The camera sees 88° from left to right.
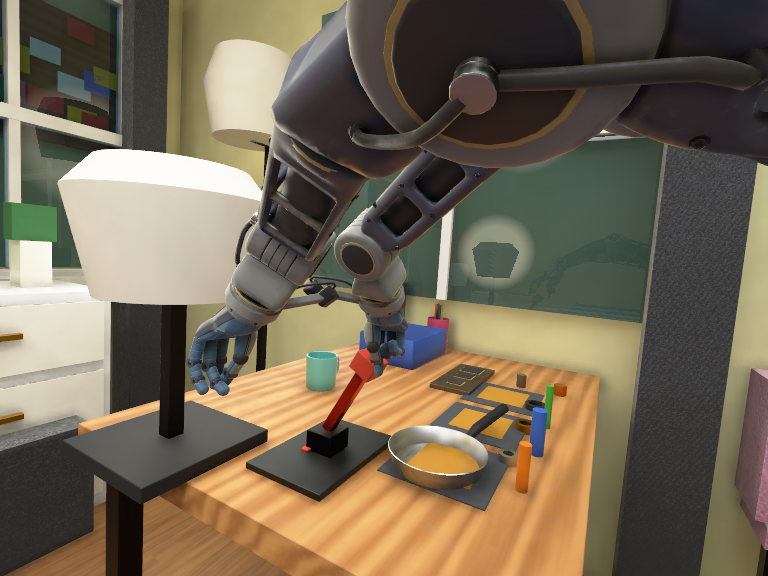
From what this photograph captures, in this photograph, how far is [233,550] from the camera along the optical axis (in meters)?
1.453

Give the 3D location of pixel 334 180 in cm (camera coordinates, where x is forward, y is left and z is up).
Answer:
(23.3, 2.9, 6.3)

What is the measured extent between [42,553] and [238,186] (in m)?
1.620

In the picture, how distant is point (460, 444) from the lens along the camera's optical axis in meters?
0.776

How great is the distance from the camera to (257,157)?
217.7 centimetres

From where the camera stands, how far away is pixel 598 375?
139.5cm

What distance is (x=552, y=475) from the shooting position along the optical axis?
713 mm

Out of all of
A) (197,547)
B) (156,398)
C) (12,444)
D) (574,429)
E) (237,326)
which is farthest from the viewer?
(156,398)

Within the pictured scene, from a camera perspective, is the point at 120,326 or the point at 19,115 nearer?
the point at 19,115

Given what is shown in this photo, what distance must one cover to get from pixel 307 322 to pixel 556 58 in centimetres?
199.7

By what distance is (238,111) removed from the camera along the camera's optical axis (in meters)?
1.643

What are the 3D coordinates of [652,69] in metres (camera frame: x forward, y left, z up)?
(0.106, -0.072, 0.059)

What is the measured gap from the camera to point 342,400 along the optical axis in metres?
0.700

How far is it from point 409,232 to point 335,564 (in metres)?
0.407

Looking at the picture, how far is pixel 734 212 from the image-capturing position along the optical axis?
1.060 metres

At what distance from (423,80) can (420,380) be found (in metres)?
1.139

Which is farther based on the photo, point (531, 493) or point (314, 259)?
point (531, 493)

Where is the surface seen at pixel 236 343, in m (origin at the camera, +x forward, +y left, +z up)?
(0.486, 0.181, -0.068)

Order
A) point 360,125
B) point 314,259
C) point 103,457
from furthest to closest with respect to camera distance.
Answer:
point 103,457
point 314,259
point 360,125

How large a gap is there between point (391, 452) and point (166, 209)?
523 mm

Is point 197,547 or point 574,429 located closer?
point 574,429

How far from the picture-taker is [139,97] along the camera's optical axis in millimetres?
2072

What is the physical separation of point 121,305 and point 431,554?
2.270 metres
